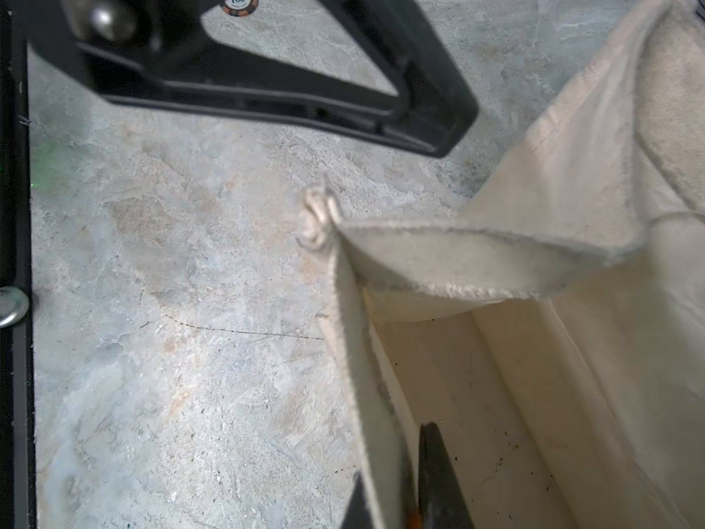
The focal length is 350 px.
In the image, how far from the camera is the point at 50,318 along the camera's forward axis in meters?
0.314

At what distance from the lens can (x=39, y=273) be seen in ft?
1.059

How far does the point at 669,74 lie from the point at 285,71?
110 millimetres

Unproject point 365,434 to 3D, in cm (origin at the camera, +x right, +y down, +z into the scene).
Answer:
(0.3, 2.9, 6.5)

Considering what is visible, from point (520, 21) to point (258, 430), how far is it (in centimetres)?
51.0

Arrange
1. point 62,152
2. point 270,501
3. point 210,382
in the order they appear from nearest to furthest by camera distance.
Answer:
1. point 270,501
2. point 210,382
3. point 62,152

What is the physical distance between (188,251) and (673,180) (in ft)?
1.101

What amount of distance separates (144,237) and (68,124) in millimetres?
132

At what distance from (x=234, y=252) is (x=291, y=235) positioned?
0.051 meters

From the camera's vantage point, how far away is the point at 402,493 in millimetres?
69

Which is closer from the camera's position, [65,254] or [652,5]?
[652,5]

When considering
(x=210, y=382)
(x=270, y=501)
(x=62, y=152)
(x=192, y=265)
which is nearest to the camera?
(x=270, y=501)

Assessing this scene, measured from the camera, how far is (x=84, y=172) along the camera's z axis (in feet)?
1.130

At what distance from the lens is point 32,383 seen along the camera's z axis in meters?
0.303

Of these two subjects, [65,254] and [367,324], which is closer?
[367,324]

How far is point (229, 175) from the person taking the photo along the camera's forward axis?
345 millimetres

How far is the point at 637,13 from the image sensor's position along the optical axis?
0.087 m

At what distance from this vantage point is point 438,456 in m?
0.071

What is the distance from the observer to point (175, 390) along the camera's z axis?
30.0 centimetres

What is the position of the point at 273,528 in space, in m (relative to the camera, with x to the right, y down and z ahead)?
(-0.056, 0.184, 0.277)

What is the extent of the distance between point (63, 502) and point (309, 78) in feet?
1.125

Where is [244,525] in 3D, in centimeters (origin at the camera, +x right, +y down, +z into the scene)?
(-7.7, 18.0, 27.8)
